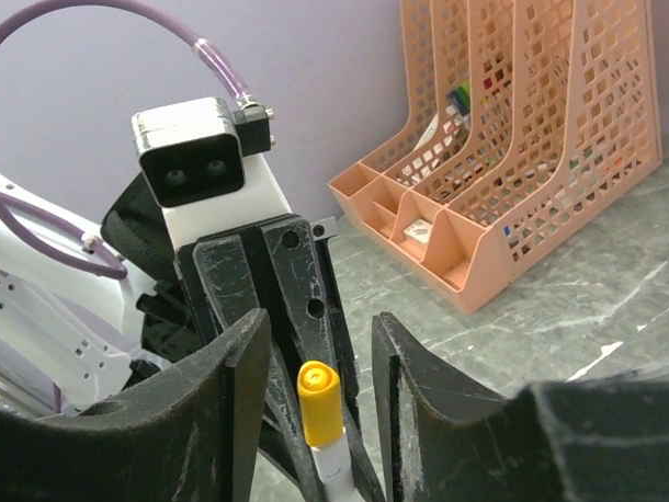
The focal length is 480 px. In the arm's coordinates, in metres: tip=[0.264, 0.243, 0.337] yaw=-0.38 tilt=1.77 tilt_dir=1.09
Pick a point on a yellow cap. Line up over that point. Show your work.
Yellow cap: at (319, 383)
Spot straight below the gripper: below the picture
Gap right in the picture ≈ -0.002 m
Gap up in the picture ≈ -0.020 m, ignoring height (the point only appears above the landing spot because of the viewpoint)
Picture right, in the arm's axes = (cos(yaw), sin(yaw)) = (cos(-0.38), sin(-0.38)) = (0.929, -0.371)
Picture up, in the arm's axes = (-sin(yaw), cos(yaw)) = (0.371, 0.929)
Move = gap right × picture right + gap up × picture up = -0.002 × (0.929, -0.371) + (-0.020) × (0.371, 0.929) = (-0.009, -0.018) m
Target = tip + move = (0.264, 0.243) + (-0.009, -0.018) = (0.255, 0.225) m
Length of the move = √((-0.009)² + (-0.018)²) = 0.02012 m
Lined up before the move (within 0.02 m)? 0.02012 ≥ 0.02, so no
